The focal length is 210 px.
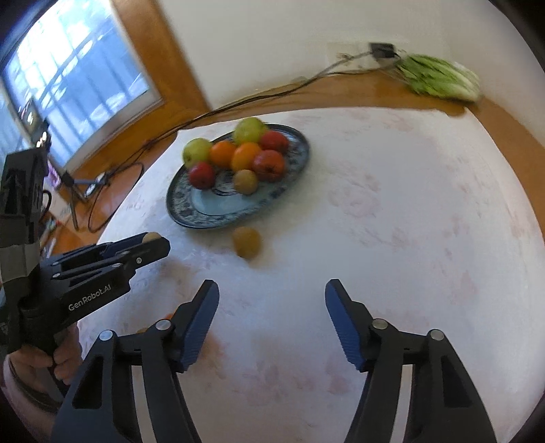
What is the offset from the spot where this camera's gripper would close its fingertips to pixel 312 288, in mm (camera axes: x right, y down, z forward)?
(26, 5, 11)

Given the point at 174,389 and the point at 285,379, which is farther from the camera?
the point at 285,379

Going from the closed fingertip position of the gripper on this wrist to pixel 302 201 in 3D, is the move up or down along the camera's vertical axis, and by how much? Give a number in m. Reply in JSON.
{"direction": "up", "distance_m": 0.061}

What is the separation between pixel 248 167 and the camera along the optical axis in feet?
0.688

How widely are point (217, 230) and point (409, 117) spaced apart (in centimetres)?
29.8

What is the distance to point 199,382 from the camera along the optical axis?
0.117 m

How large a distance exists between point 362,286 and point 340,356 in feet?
0.161

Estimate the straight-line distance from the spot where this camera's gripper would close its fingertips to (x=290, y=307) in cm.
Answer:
2.1

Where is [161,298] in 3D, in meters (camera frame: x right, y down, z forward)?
(-0.104, 0.065, 0.168)

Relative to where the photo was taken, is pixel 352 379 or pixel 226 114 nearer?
pixel 352 379

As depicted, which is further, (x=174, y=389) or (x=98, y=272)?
(x=98, y=272)

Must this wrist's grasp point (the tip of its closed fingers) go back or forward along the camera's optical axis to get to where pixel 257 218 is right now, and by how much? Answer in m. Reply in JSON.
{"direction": "forward", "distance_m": 0.061}

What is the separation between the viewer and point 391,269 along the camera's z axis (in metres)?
0.129

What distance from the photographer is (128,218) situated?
0.266 metres

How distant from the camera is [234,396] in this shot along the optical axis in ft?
0.350

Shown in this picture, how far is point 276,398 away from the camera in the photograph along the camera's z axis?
0.331ft

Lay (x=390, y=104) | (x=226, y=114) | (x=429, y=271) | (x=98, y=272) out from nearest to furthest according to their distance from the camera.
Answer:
(x=98, y=272), (x=429, y=271), (x=390, y=104), (x=226, y=114)

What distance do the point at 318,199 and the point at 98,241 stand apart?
1.149 ft

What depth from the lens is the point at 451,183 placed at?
5.78 inches

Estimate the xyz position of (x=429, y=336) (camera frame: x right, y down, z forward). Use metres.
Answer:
(0.064, 0.044, 0.060)

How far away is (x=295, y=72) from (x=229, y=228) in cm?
45.5

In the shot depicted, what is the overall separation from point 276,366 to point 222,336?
0.045 metres

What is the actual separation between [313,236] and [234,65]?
0.467 metres

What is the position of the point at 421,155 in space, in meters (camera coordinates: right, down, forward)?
(0.162, -0.080, 0.178)

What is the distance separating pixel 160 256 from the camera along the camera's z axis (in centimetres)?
16.4

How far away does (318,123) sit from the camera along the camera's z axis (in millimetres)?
265

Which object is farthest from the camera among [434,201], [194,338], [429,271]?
[434,201]
